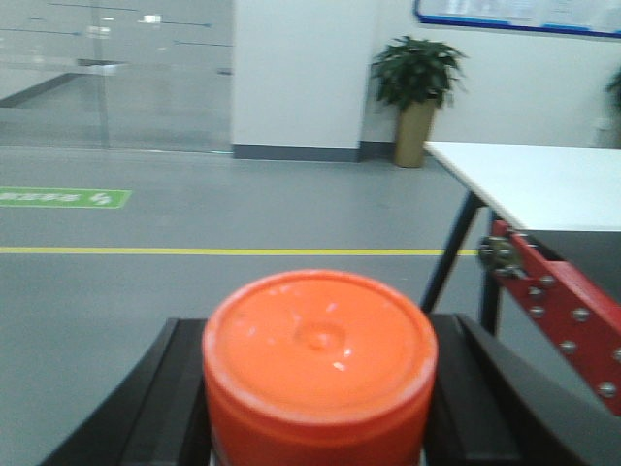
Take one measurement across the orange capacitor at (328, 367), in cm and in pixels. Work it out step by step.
Actual span ≈ 4.2 cm
Edges: (203, 367), (437, 367)
Span in pixels = 437 - 203 = 234 px
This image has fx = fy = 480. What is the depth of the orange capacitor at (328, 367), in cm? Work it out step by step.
Depth = focal length × actual span / span in pixels = 480 × 4.2 / 234 = 8.6 cm
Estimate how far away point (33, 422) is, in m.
1.302
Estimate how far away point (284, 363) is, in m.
0.084
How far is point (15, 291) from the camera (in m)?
1.849
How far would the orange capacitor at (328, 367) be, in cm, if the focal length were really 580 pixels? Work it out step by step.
Depth = focal length × actual span / span in pixels = 580 × 4.2 / 234 = 10.4 cm
